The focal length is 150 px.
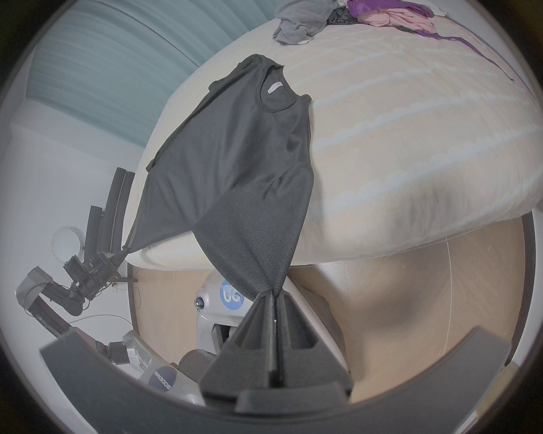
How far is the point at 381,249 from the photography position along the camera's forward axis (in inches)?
5.19

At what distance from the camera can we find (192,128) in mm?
351

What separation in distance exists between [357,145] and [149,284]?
6.546ft

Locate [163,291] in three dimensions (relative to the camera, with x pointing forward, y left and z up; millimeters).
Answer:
(1058, 985, -680)

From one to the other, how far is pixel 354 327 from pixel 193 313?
955mm

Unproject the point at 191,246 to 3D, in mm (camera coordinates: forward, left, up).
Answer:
(244, 145, -53)

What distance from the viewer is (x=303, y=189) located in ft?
0.480

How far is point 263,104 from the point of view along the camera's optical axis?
0.221 m

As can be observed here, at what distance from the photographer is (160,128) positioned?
2.144 feet

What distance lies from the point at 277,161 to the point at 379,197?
0.402ft

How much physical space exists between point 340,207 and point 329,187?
0.98 inches

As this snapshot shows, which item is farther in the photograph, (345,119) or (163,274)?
(163,274)

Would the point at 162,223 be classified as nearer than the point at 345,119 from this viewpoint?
No

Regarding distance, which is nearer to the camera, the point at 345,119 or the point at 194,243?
the point at 345,119

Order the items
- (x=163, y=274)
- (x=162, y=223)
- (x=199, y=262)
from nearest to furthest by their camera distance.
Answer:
(x=199, y=262) < (x=162, y=223) < (x=163, y=274)

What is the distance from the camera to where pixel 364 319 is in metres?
0.396

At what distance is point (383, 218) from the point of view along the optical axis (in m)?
0.120

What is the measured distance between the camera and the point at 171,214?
29.7 cm

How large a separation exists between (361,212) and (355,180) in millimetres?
35

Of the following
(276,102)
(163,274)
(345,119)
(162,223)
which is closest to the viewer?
(345,119)

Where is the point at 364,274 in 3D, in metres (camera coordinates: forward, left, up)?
(0.441, -0.326, -0.201)

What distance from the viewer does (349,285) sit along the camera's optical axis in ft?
1.491

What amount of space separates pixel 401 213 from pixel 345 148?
93 mm
